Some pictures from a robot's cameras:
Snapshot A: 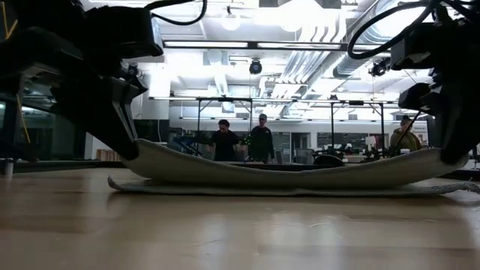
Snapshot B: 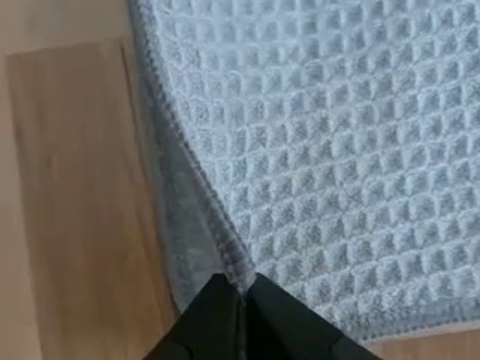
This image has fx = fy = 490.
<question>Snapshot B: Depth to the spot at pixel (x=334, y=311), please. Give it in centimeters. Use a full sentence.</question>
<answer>The camera sees the spot at pixel (x=334, y=311) at a depth of 13.6cm.</answer>
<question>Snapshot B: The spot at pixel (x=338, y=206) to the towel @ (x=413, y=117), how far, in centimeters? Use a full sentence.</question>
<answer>The spot at pixel (x=338, y=206) and the towel @ (x=413, y=117) are 3.4cm apart.</answer>
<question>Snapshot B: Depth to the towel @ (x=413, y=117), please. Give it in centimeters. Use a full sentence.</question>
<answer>The towel @ (x=413, y=117) lies at roughly 14.6cm from the camera.</answer>
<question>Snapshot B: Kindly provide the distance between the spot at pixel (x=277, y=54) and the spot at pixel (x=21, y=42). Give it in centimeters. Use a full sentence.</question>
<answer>distance from the spot at pixel (x=277, y=54) to the spot at pixel (x=21, y=42) is roughly 7.7cm</answer>
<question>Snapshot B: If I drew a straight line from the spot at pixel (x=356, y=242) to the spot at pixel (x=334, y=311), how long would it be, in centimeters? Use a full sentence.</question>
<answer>As the crow flies, the spot at pixel (x=356, y=242) to the spot at pixel (x=334, y=311) is 2.0cm.</answer>
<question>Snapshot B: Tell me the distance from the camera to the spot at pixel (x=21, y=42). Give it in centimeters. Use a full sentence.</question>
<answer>The spot at pixel (x=21, y=42) has a depth from the camera of 14.5cm.</answer>
